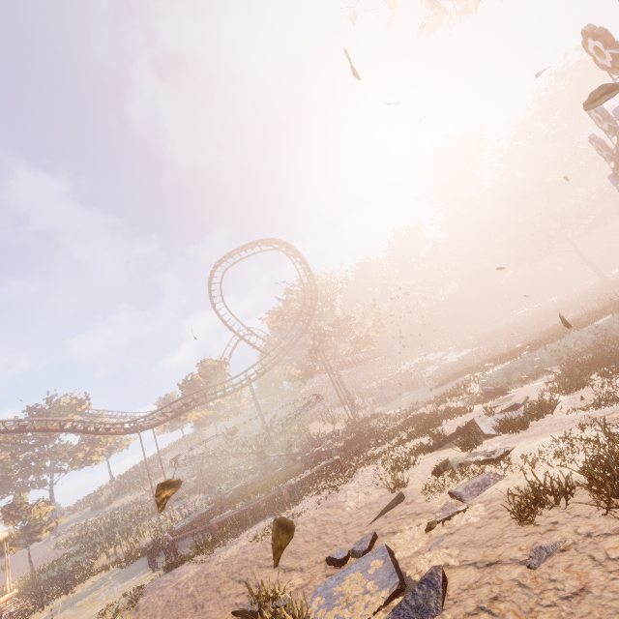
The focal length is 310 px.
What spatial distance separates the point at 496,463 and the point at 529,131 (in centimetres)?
6698

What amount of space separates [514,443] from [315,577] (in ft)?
20.7

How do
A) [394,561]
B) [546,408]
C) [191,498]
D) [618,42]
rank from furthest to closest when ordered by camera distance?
[191,498], [546,408], [618,42], [394,561]

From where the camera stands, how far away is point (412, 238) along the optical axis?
2635 inches

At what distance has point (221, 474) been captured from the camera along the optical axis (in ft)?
132

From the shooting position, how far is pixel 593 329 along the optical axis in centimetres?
1848

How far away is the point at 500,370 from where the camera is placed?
763 inches

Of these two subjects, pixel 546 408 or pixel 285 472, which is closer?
pixel 546 408

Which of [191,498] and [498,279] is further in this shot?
[498,279]

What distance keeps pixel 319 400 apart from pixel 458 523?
14532 millimetres

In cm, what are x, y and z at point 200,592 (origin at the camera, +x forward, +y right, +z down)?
(832, -293, 761)

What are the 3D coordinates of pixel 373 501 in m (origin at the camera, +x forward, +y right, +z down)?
(9.51, 1.98, 5.90)

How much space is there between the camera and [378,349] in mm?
55938

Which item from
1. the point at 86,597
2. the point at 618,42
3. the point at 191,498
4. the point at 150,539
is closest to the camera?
the point at 618,42

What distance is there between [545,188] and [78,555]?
249ft

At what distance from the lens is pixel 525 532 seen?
474cm

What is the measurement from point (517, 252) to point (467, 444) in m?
59.1

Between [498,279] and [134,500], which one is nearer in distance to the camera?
[134,500]

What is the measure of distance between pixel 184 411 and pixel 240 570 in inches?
884

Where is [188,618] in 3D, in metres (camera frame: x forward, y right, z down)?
(7.53, -2.95, 7.52)

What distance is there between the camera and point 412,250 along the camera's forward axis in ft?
219

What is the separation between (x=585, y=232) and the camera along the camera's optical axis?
2028 inches

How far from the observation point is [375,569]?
17.7 ft
